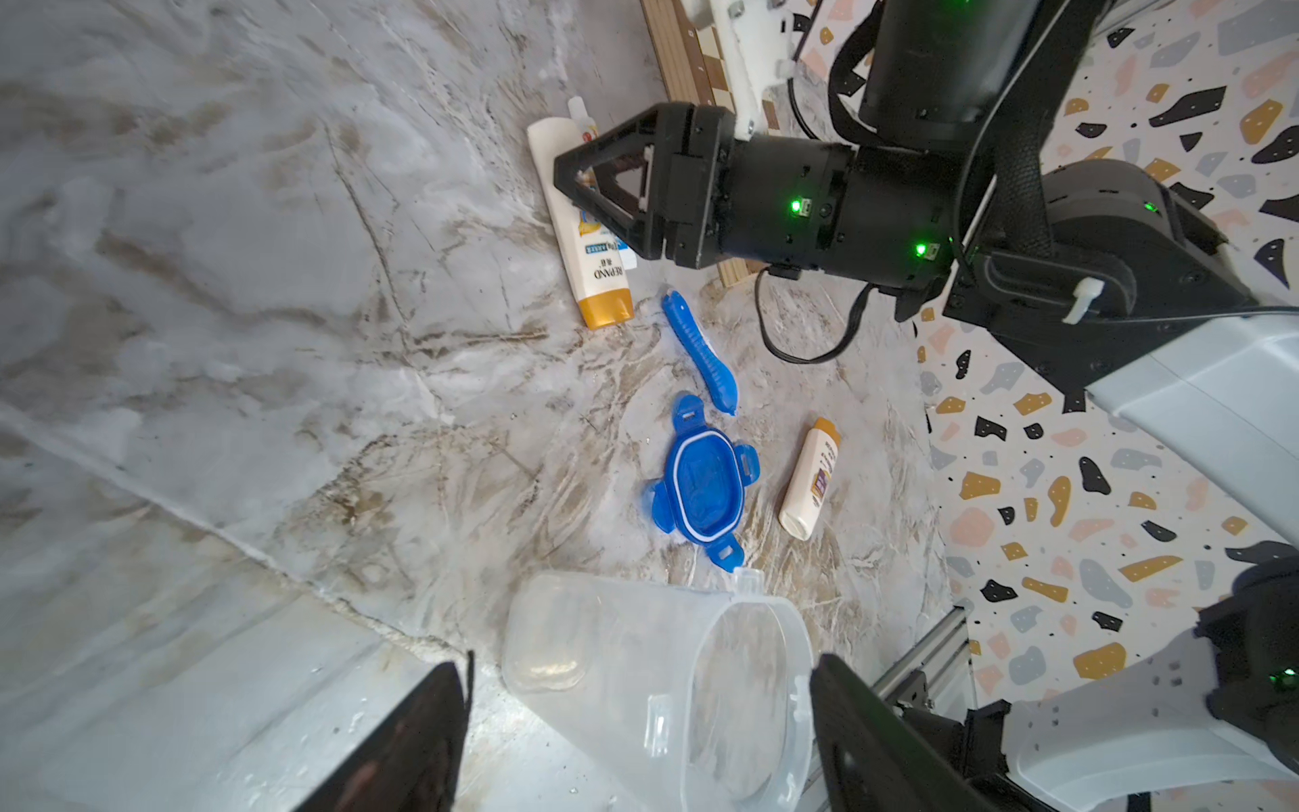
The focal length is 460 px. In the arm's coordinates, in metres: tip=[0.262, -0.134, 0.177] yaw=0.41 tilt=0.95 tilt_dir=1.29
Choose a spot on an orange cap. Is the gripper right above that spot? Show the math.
Orange cap: pixel (825, 427)
Going straight down, the gripper lands at: (411, 595)
Error right in the image ≈ 0.368 m
Error up in the image ≈ 0.118 m
Image right, in the arm's axes = (cos(yaw), sin(yaw)) = (cos(0.41), sin(0.41)) = (0.917, 0.399)
Image up, in the arm's axes = (-sin(yaw), cos(yaw)) = (-0.399, 0.917)
Move = error right · image right + error up · image up = 0.368 · (0.917, 0.399) + 0.118 · (-0.399, 0.917) = (0.290, 0.255) m
Goal = tip + move = (0.262, -0.134) + (0.290, 0.255) = (0.552, 0.121) m
Length of the move = √(0.290² + 0.255²) = 0.386 m
Lined up (within 0.02 m)? 0.386 ≥ 0.02, so no
